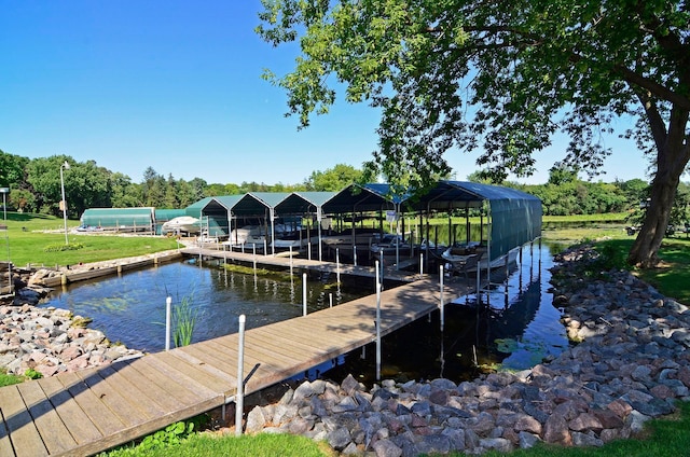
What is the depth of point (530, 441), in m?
4.551
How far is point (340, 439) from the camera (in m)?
4.777
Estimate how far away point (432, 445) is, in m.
4.449
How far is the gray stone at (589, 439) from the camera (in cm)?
445.3
